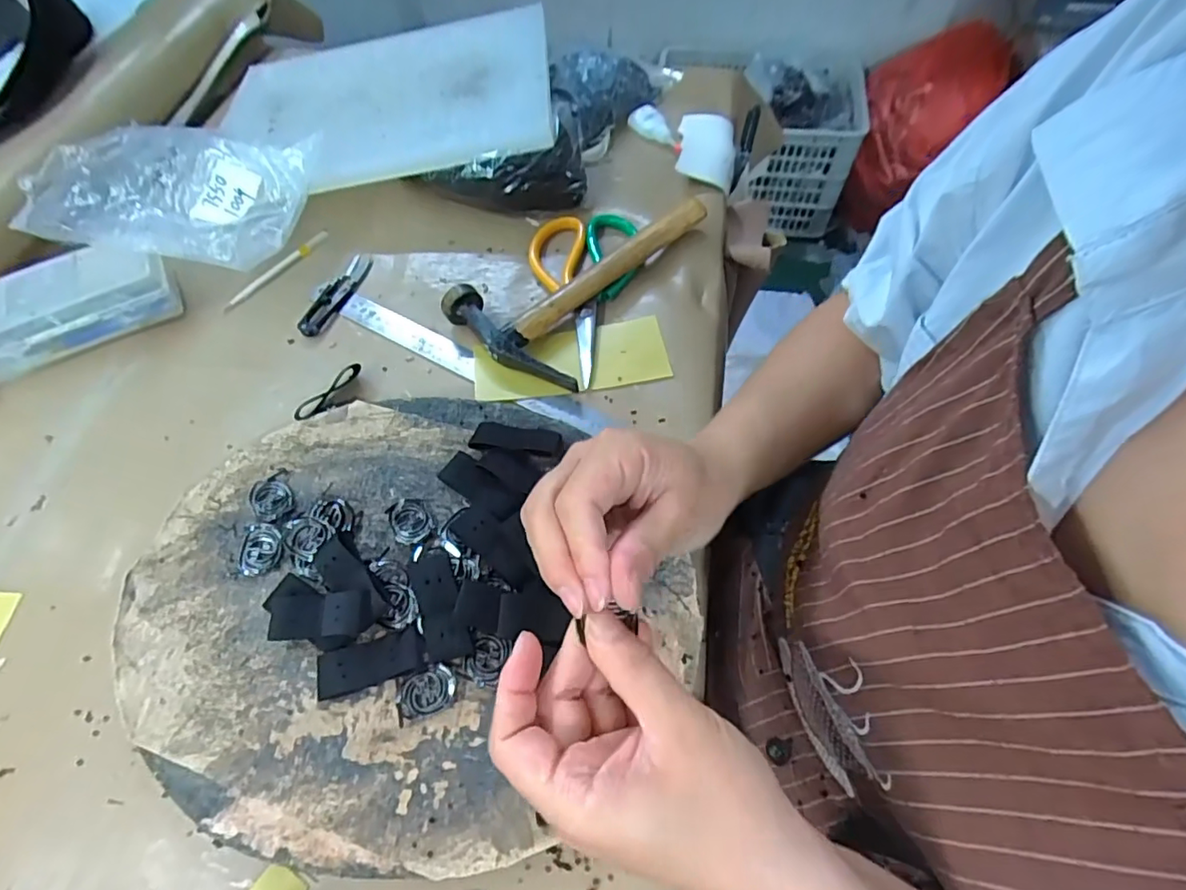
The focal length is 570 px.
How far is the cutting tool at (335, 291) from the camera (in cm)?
51.9
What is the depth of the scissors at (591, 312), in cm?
49.8
